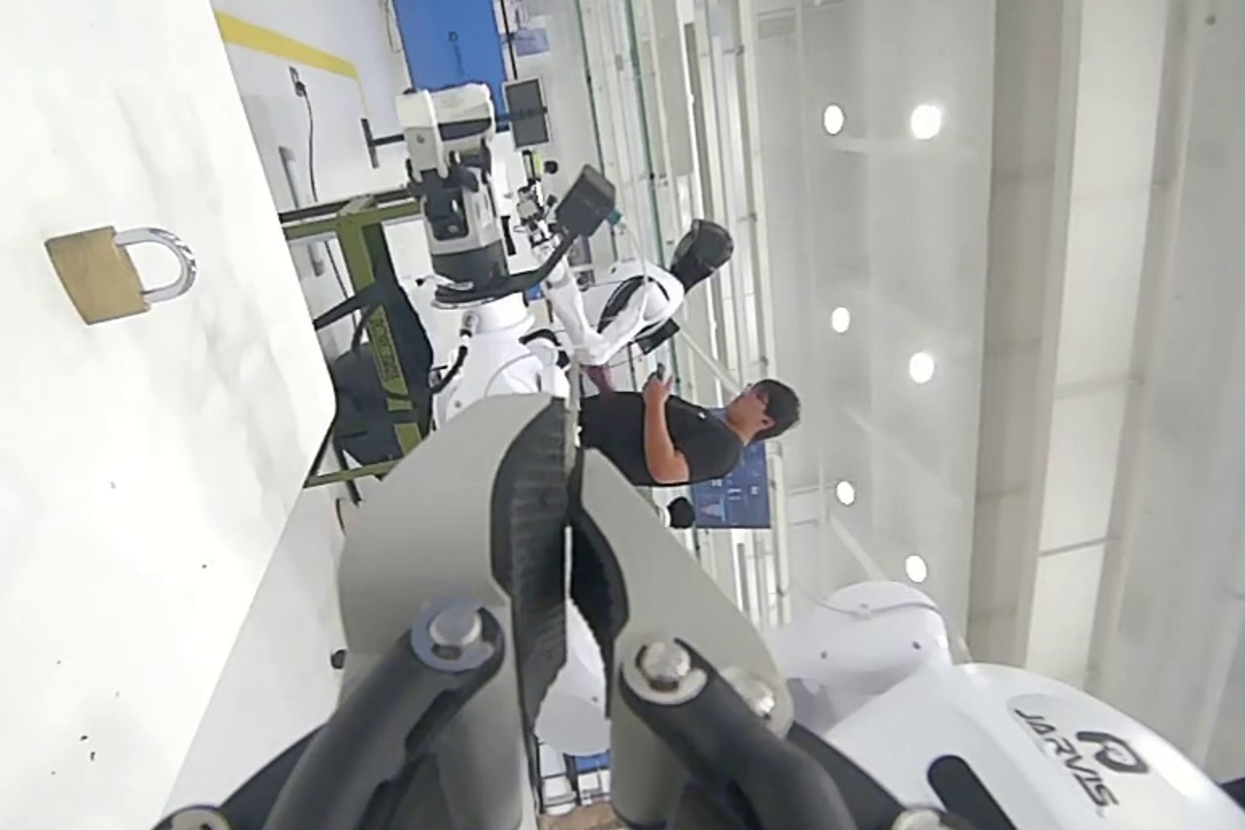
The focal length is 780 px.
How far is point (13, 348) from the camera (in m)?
0.328
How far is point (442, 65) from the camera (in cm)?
530.1
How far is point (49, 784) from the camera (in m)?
0.298
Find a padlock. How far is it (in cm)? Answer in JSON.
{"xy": [92, 263], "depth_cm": 37.2}
